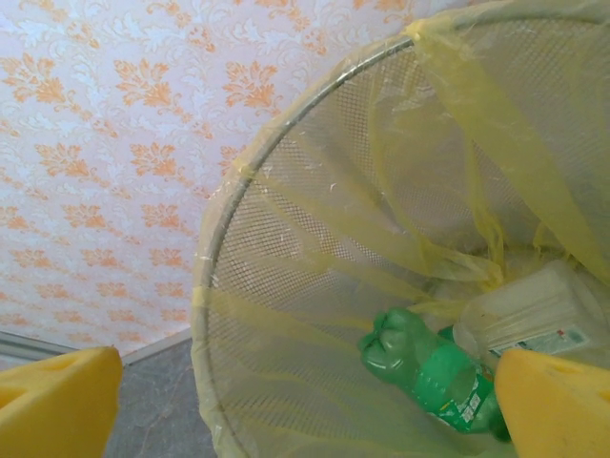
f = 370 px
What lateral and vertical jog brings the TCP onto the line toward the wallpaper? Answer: For the TCP to aim directly at the wallpaper, the required in-plane correction is 166 mm left and 27 mm up.
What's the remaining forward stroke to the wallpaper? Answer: The axial distance from the jaws to the wallpaper is 295 mm.
